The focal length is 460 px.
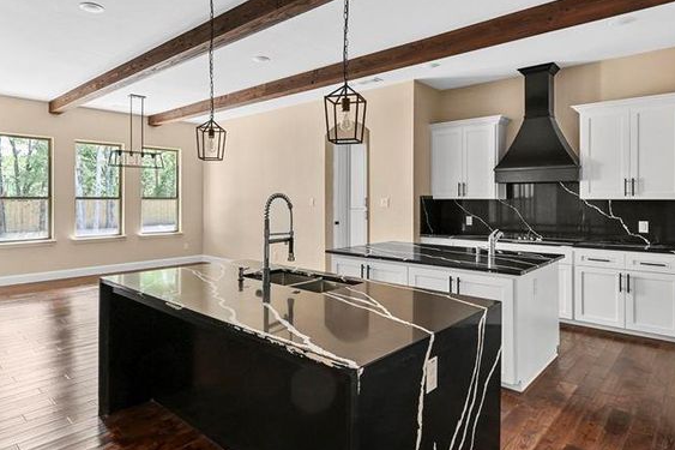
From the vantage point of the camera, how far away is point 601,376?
3.68m

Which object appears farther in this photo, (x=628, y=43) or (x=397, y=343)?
(x=628, y=43)

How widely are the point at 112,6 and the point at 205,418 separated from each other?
3.04 m

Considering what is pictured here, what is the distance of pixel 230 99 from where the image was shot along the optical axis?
20.9 feet

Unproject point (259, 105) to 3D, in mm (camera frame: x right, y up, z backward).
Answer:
(-1267, 1926, -7123)

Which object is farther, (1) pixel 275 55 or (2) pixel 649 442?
(1) pixel 275 55

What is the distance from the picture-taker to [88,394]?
3040mm

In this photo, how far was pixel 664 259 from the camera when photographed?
175 inches

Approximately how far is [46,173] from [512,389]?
6.94 meters

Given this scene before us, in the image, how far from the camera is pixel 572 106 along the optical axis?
5284 millimetres

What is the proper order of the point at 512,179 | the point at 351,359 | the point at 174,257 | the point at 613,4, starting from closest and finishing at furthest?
the point at 351,359 → the point at 613,4 → the point at 512,179 → the point at 174,257

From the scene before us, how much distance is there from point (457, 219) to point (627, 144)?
6.87ft

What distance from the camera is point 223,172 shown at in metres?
8.54

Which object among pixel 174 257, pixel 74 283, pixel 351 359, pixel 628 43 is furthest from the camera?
pixel 174 257

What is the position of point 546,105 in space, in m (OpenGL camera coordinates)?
(2.35, 1.38, -5.35)

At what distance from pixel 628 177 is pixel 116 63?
5.53 m

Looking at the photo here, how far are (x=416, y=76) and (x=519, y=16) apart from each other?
6.37 feet

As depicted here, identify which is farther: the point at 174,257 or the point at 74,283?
the point at 174,257

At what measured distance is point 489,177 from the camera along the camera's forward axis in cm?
573

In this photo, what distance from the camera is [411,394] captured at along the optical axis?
163 cm

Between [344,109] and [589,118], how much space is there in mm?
3935

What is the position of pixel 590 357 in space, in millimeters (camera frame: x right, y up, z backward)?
(2095, -1089, -4101)

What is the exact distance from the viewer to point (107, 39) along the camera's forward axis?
401cm
